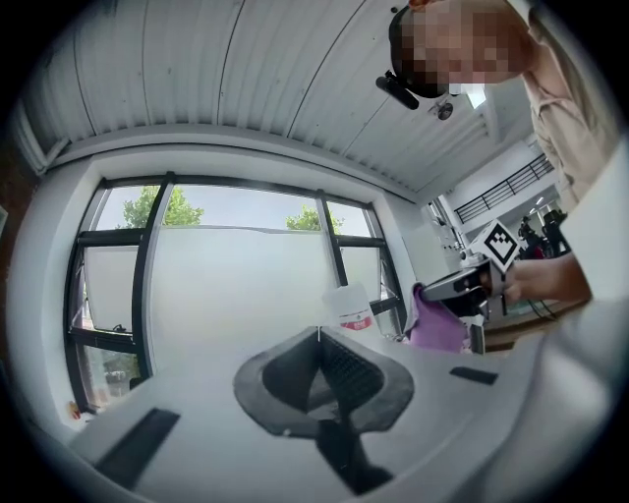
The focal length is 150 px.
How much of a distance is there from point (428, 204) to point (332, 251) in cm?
346.1

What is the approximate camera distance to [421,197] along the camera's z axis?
2551 mm

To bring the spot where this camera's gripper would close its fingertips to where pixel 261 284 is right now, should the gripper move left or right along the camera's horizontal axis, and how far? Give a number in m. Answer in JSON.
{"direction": "left", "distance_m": 0.465}

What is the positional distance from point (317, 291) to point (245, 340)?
0.766 m

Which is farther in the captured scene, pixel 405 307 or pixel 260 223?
pixel 405 307

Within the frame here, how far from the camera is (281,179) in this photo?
5.066 feet

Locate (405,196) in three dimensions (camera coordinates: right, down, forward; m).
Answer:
(1.626, -0.985, 2.372)

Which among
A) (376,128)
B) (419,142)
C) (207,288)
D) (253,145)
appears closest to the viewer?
(207,288)

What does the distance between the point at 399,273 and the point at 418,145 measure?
182.0 centimetres

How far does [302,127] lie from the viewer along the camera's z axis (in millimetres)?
1277

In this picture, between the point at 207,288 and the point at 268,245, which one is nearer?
the point at 207,288

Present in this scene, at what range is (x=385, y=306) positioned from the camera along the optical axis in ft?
5.482

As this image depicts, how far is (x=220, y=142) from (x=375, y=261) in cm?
225.3

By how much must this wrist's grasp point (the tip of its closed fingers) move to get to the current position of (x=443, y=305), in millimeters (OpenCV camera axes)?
(216, 42, 94)

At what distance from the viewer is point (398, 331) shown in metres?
1.750

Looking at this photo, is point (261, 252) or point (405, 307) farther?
point (405, 307)

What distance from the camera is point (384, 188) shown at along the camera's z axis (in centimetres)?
209.6

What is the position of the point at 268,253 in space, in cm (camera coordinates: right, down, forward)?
(-43.0, 2.7, 131.6)

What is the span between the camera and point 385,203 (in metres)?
1.984

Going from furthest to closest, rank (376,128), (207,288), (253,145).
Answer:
(376,128) > (253,145) > (207,288)

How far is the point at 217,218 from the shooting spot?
122.9 centimetres

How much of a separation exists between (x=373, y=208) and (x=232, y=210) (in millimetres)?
1953

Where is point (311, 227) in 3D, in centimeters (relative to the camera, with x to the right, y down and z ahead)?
(-5.6, -26.9, 167.2)

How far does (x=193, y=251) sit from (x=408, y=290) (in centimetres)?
233.1

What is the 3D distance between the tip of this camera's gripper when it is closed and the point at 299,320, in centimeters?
125.2

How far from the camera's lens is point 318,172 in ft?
5.037

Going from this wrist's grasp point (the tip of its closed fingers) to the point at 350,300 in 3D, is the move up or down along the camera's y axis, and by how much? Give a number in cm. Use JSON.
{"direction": "down", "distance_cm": 23.9}
